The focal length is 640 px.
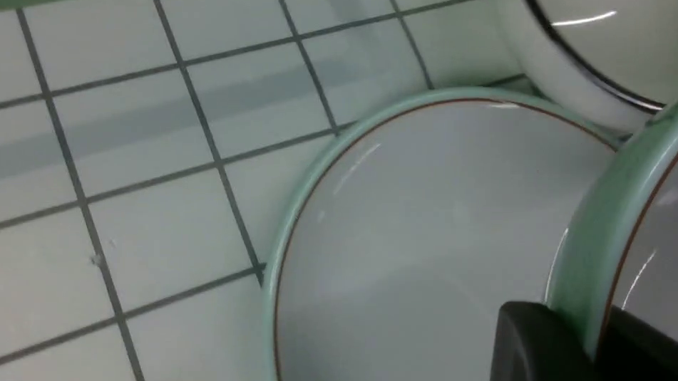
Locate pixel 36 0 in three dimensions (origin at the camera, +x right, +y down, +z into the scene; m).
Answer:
(-0.106, -0.067, 0.222)

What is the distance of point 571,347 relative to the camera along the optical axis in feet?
0.331

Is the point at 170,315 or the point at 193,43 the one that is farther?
the point at 193,43

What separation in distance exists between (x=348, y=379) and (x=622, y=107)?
13.3 centimetres

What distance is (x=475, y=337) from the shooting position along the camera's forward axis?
0.229m

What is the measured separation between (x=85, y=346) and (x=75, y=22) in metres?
0.112

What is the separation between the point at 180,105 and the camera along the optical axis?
226 mm

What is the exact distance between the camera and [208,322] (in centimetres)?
20.5

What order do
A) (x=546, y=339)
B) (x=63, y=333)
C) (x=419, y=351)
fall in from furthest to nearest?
1. (x=419, y=351)
2. (x=63, y=333)
3. (x=546, y=339)

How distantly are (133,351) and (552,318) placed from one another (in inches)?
5.26

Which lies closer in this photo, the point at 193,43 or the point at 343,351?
the point at 343,351

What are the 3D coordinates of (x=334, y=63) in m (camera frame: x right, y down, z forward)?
(-0.002, -0.049, 0.250)

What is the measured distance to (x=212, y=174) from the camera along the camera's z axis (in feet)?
0.726

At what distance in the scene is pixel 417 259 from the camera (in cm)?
22.7

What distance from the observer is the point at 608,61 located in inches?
10.66

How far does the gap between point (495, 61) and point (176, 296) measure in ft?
0.532

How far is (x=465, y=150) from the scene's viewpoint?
0.774 ft

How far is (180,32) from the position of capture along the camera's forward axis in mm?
235

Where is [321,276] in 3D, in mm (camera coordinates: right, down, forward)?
(-6, 28, 208)

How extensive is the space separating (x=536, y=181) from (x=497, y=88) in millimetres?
39

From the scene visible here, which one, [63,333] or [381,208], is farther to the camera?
[381,208]

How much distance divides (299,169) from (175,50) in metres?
0.062

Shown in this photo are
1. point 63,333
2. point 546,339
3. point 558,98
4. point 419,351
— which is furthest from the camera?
point 558,98
